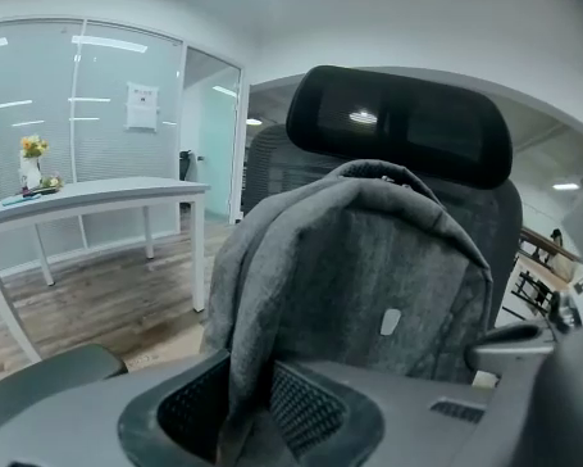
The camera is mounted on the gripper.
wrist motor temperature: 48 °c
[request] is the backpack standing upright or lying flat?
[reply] standing upright
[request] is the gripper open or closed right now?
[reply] i can't tell for sure from this view whether the gripper is open or closed.
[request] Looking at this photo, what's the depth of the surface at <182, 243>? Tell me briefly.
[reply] Around 1.97 m.
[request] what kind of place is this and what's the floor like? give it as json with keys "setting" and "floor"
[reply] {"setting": "office", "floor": "wood-look planks"}
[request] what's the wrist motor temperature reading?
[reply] the wrist motor is at 48 °c.
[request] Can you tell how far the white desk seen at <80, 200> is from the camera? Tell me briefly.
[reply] About 0.40 m.
